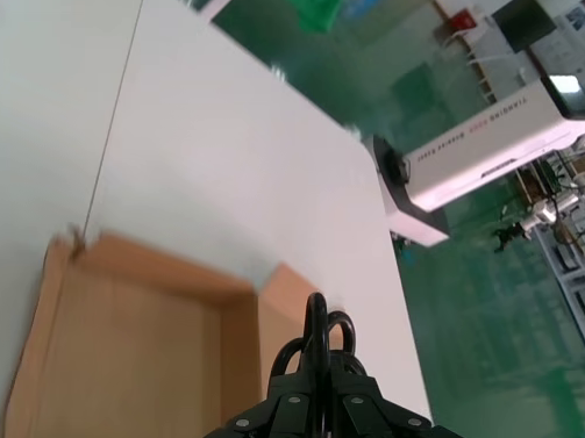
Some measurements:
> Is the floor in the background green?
Yes, it's green.
> What's the as-the-crow-flies distance from the empty box at (112, 356) to point (486, 135) in m? Leave out the unit.
2.00
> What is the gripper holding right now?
Nothing that I can see.
> Depth estimate for the empty box at (112, 356), please. Use m. Leave out the unit.
0.39
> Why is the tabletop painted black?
The tabletop isn't black; it's white.
> What's the depth of point (486, 135) in this frame in m? Leave out the unit.
2.02
